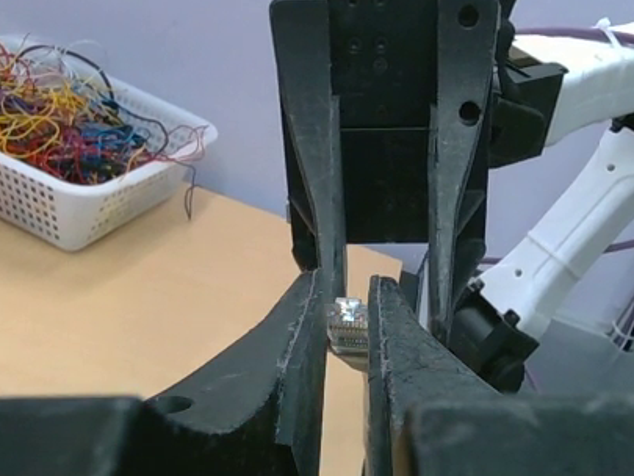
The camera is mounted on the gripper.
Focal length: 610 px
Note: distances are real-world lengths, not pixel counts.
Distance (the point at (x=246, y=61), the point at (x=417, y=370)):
77 centimeters
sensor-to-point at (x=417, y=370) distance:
9 centimeters
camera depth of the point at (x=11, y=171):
61 centimeters
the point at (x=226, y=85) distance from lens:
82 centimeters
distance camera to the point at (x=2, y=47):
79 centimeters
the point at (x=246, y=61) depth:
80 centimeters
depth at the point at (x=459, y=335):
53 centimeters
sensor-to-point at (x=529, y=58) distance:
36 centimeters
